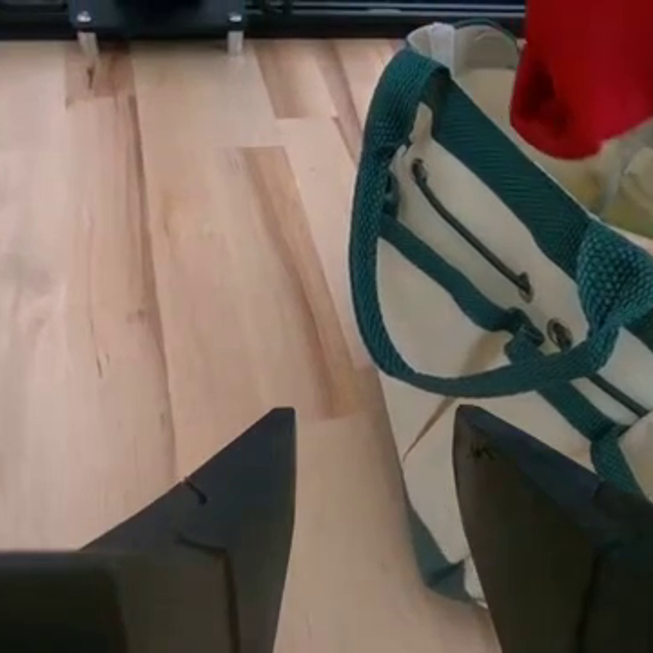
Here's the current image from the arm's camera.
Looking down the gripper's axis, the fingertips are behind the bag strap at <414, 82> by 11 cm.
The lateral offset of the bag strap at <414, 82> from the gripper fingertips is 2 cm to the right.
